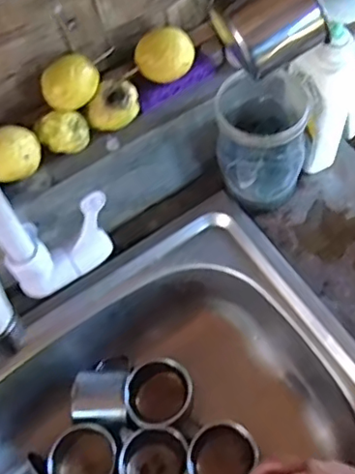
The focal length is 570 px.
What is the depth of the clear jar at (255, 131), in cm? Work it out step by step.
Edges: (270, 73), (270, 210)
Physical size ~ 15.4 cm
Size in the image = 210 - 73 = 137 px
Distance from the camera = focal length * physical size / size in the image = 570 * 15.4 / 137 = 64.1 cm
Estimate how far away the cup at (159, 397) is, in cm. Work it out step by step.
Edges: (159, 358), (159, 426)
Physical size ~ 7.8 cm
Size in the image = 426 - 358 = 68 px
Distance from the camera = focal length * physical size / size in the image = 570 * 7.8 / 68 = 65.4 cm
